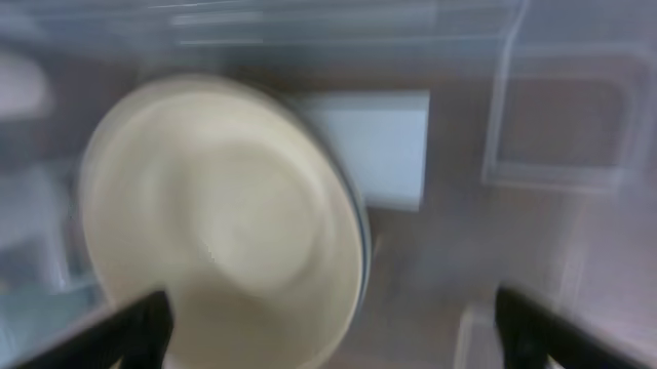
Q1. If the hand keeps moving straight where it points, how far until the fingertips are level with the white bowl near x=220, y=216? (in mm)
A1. about 160 millimeters

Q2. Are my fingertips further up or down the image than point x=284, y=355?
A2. up

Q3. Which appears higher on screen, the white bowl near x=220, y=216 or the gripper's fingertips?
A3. the white bowl near x=220, y=216

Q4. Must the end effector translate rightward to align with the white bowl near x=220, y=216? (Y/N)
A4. N

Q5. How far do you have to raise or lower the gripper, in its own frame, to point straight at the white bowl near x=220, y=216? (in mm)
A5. 65 millimeters down

